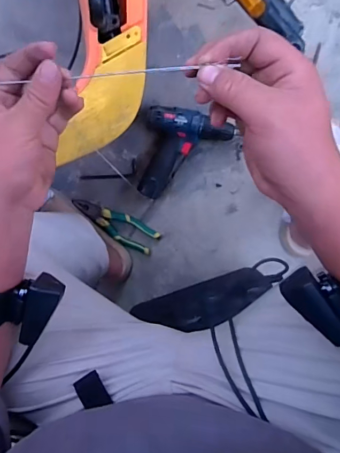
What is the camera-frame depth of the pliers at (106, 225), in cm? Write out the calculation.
Edge pixels: (71, 201), (151, 250)
Actual size across the view ≈ 21.1 cm
Size in pixels = √((151 − 71)² + (250 − 201)²) = 94 px
Focal length ≈ 400 px
Depth = focal length × actual size / size in pixels = 400 × 21.1 / 94 = 89.8 cm
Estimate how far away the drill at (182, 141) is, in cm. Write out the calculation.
Edge pixels: (147, 127), (234, 127)
Actual size across the view ≈ 18.5 cm
Size in pixels = 234 − 147 = 87 px
Depth = focal length × actual size / size in pixels = 400 × 18.5 / 87 = 85.1 cm
